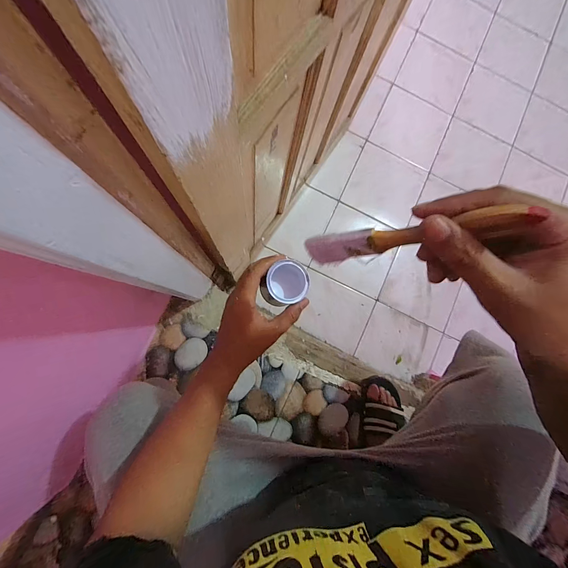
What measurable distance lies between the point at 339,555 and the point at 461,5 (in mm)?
1990

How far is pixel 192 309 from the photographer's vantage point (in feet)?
2.36

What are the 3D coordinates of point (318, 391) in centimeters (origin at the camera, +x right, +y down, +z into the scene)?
(8.9, 27.6, 73.0)

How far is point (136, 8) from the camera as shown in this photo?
126 mm

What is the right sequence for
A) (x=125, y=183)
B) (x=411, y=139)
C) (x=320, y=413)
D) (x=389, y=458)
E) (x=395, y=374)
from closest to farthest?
(x=125, y=183)
(x=389, y=458)
(x=320, y=413)
(x=395, y=374)
(x=411, y=139)

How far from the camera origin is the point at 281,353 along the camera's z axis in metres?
0.73

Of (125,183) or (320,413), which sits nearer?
(125,183)

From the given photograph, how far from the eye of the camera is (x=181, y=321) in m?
0.72

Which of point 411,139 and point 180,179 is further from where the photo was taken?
point 411,139

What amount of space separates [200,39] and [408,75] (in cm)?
148.0

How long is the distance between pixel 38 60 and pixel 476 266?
256 mm

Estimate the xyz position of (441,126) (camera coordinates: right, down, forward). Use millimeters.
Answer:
(668, -666, 1203)

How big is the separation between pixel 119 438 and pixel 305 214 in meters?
0.96

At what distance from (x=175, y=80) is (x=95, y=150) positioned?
76mm

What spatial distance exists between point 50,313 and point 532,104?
1.99 m

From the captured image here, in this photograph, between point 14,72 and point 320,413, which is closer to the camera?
point 14,72

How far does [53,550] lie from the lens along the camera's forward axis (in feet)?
2.08

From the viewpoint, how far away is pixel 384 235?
0.21 metres

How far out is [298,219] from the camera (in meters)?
1.15

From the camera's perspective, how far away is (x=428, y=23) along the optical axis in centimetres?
127.1

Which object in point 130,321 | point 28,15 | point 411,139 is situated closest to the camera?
point 28,15

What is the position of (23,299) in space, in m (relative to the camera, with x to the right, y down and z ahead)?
(-0.374, 0.022, 0.408)

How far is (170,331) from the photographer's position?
2.339 ft
